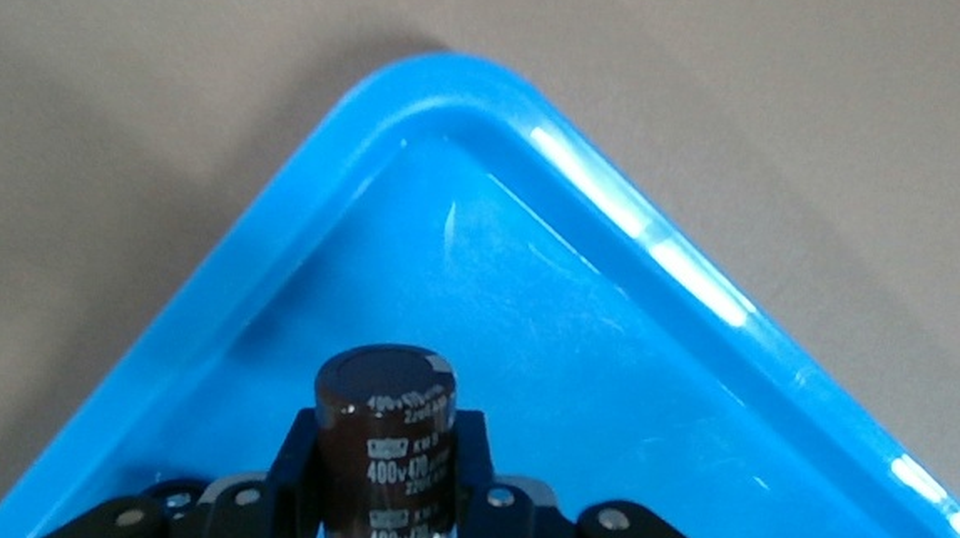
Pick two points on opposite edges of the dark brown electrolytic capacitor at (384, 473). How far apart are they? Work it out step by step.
True size ≈ 2.6 cm
Opposite edges: (325, 473), (454, 473)
Apparent size = 454 - 325 = 129 px
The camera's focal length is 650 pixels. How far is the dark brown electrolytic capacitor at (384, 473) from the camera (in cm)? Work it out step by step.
Depth = focal length · true size / apparent size = 650 · 2.6 / 129 = 13.1 cm
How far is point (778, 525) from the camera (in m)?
0.25
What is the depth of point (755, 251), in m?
0.23
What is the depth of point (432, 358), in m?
0.14
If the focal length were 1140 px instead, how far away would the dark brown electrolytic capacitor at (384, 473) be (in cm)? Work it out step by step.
Depth = focal length · true size / apparent size = 1140 · 2.6 / 129 = 23.0 cm
